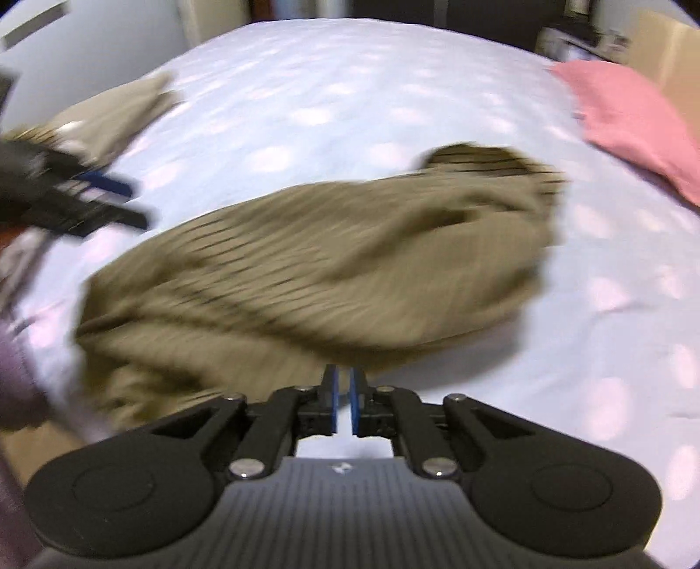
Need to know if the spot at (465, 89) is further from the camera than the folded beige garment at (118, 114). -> yes
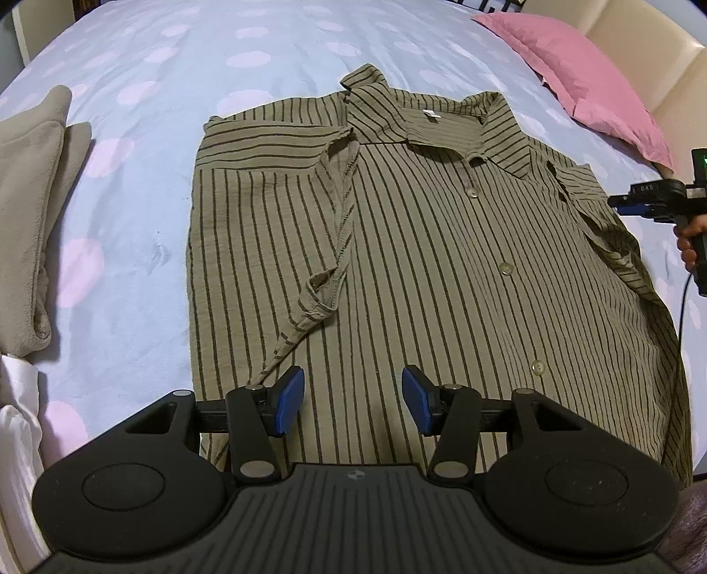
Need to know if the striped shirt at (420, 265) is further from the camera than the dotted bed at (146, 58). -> no
